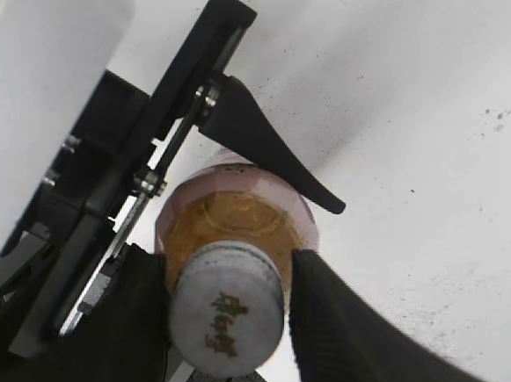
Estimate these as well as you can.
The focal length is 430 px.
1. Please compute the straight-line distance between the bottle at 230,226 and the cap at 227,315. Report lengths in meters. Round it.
0.04m
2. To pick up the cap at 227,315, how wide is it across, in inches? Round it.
1in
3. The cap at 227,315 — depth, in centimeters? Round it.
10cm
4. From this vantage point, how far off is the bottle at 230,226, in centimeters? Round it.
14cm
